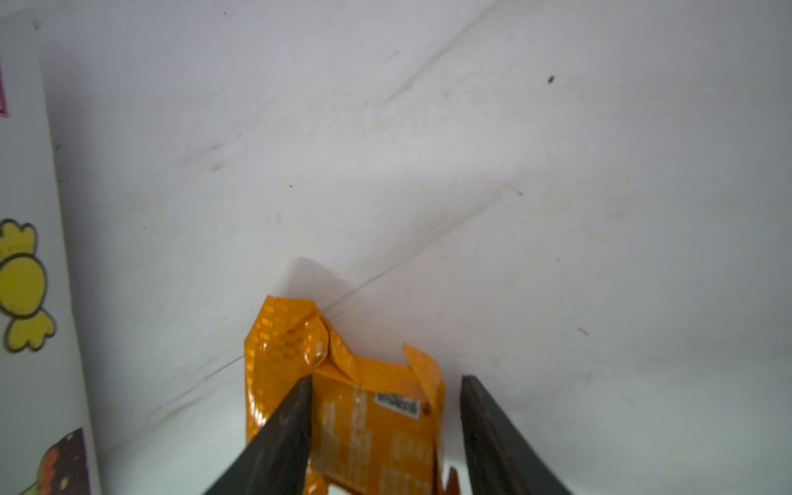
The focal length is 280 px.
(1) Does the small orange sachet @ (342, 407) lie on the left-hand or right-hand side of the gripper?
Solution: left
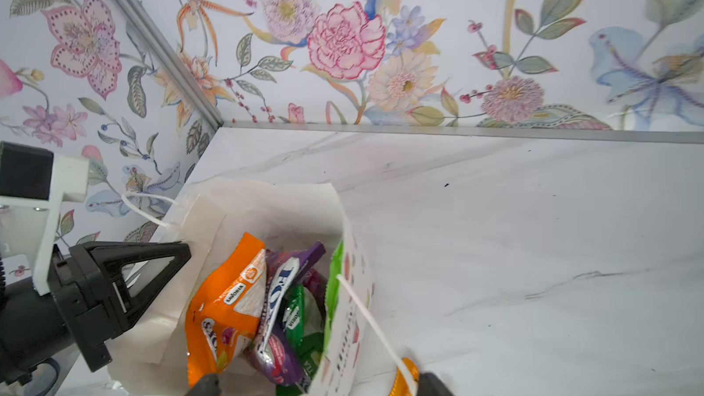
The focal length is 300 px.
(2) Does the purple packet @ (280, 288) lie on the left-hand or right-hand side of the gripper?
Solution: left
